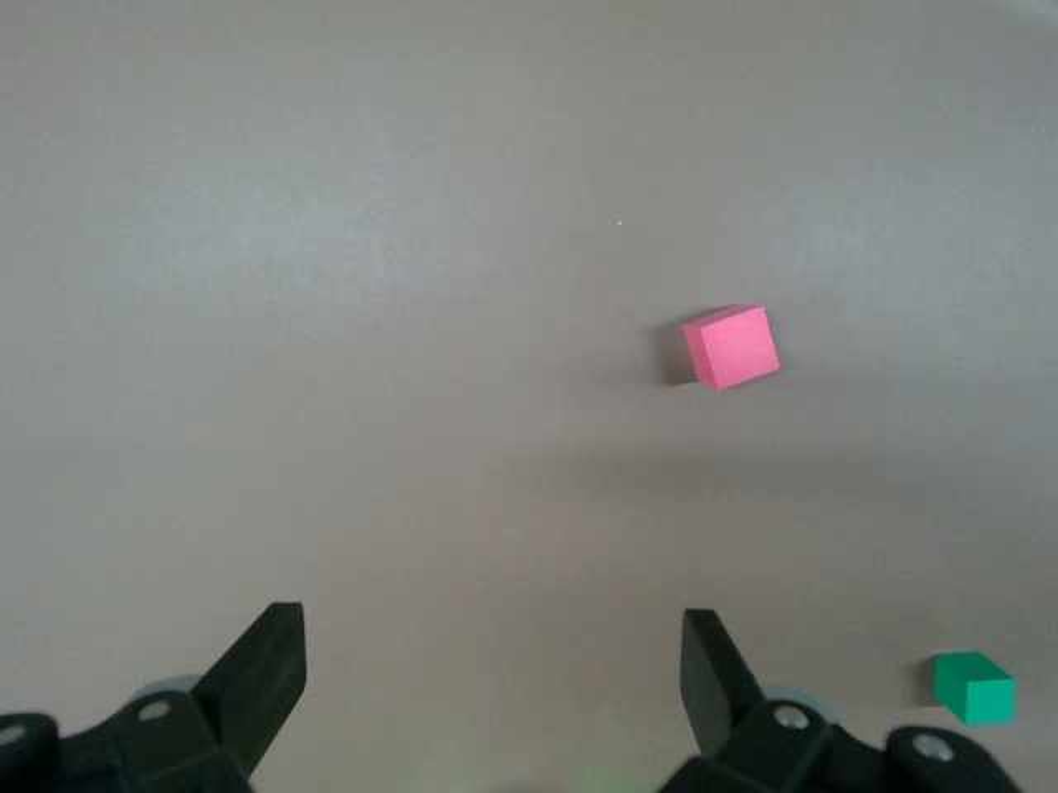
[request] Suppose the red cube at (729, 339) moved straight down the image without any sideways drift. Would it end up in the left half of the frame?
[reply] no
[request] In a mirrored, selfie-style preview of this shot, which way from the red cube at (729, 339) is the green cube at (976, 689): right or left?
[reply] left
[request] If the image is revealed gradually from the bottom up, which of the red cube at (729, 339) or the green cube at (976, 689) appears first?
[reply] the green cube
